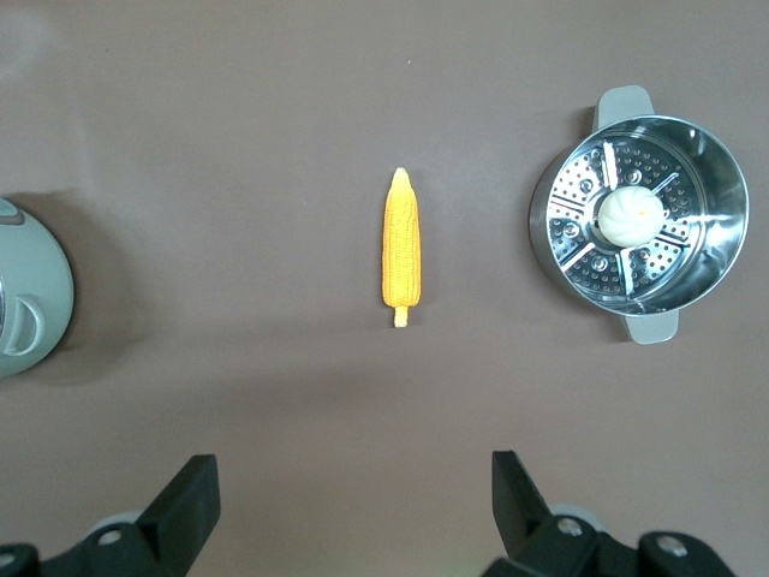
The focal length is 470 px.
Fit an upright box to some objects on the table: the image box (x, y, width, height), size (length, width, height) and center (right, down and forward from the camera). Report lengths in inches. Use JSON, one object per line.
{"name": "metal steamer pot", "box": [530, 87, 219, 257], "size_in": [9.8, 9.4, 2.9], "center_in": [12.3, -3.5, 22.6]}

